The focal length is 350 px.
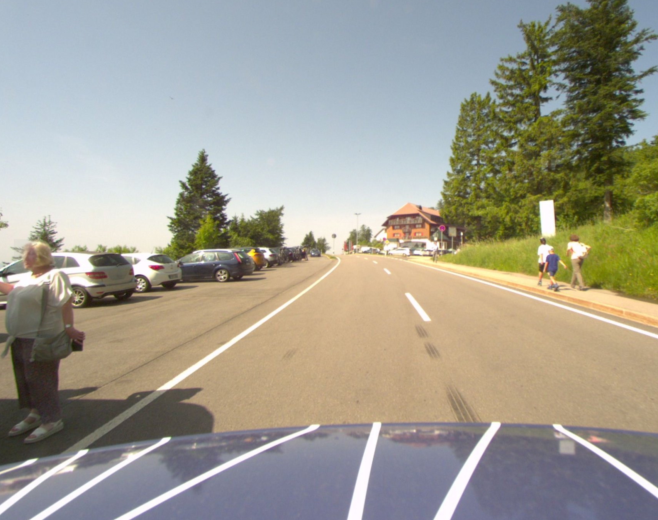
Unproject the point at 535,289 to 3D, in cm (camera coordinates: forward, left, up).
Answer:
(1039, -656, -95)

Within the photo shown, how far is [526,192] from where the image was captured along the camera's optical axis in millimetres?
28863

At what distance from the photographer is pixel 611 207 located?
25460 millimetres

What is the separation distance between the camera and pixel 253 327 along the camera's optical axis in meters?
7.88

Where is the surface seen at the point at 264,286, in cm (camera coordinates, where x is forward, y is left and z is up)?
(1542, 259, -111)

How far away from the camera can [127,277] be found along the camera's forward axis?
473 inches

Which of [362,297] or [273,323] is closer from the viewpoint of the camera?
[273,323]

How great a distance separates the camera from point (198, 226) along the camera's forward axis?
118 feet

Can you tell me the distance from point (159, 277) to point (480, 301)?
11.4m

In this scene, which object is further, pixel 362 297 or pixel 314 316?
pixel 362 297

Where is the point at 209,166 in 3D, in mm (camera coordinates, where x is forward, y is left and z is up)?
(36241, 11477, 9246)

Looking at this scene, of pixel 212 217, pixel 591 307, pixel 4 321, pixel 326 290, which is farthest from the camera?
pixel 212 217

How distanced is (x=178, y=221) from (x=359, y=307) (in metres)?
29.8

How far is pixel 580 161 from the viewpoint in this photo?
26290 mm

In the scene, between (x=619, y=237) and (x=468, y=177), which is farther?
(x=468, y=177)

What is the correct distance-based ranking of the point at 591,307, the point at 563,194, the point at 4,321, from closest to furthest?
1. the point at 4,321
2. the point at 591,307
3. the point at 563,194

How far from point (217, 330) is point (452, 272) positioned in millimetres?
15342

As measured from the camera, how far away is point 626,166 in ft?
79.7

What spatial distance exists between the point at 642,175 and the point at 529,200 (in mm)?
18789

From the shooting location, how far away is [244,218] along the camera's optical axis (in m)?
76.0

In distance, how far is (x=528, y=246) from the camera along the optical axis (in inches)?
645

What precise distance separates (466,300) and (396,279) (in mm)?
6242

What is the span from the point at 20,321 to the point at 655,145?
85.9 metres
